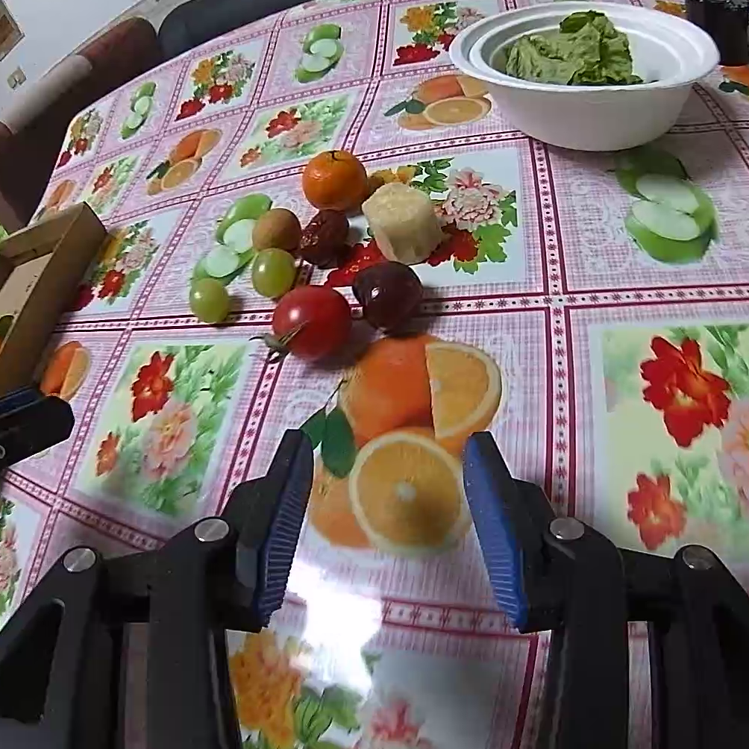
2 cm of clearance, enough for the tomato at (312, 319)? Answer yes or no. No.
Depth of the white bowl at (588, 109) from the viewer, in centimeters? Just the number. 17.7
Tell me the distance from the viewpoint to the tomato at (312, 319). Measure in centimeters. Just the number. 18.3
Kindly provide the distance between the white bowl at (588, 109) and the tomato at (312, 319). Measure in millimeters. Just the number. 155
